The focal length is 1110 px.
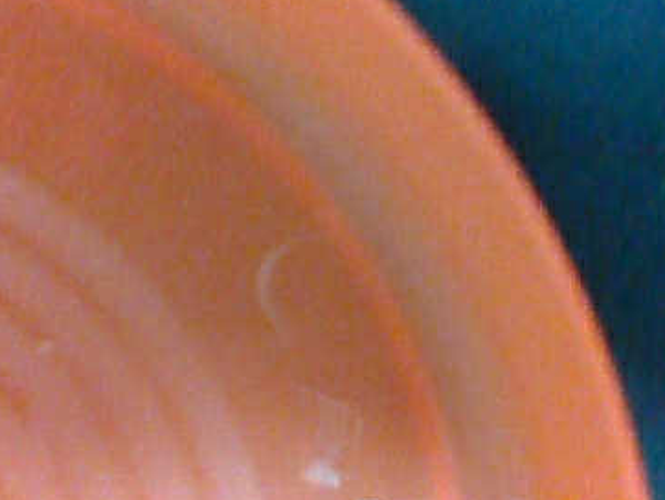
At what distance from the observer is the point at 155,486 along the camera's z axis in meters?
0.121

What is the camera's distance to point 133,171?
0.398ft

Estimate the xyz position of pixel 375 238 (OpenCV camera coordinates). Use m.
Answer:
(0.005, -0.001, 0.118)

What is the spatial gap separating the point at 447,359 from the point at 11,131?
53 mm

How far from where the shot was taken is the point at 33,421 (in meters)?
0.121

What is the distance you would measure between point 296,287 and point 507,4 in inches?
1.52

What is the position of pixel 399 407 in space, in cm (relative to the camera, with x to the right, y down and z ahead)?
(0.7, 1.7, 12.1)

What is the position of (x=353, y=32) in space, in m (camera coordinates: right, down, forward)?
(0.002, -0.020, 0.104)

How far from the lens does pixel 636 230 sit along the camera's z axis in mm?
123

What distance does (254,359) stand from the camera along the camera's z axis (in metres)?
0.121

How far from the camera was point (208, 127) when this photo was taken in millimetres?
121

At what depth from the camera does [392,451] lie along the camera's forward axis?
0.121 m

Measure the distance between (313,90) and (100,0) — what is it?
0.026m

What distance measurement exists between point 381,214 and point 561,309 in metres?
0.022

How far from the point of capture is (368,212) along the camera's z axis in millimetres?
117

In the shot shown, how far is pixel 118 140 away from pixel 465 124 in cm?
4.1

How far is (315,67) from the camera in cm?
11.0
